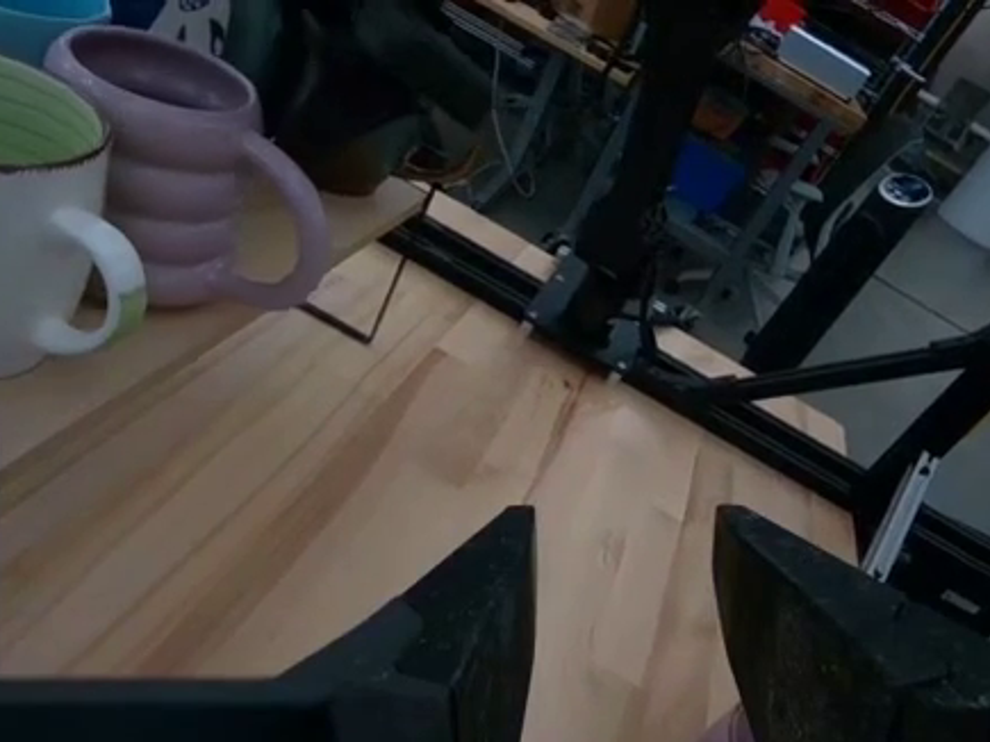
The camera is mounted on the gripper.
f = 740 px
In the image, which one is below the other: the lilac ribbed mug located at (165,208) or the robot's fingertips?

the robot's fingertips

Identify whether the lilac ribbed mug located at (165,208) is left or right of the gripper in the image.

left

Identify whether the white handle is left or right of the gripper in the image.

left

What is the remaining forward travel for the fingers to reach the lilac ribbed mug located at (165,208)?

0.240 m

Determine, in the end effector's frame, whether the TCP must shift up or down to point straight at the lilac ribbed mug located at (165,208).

up

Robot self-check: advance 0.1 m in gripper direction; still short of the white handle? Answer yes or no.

yes

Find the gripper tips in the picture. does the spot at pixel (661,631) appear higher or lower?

lower

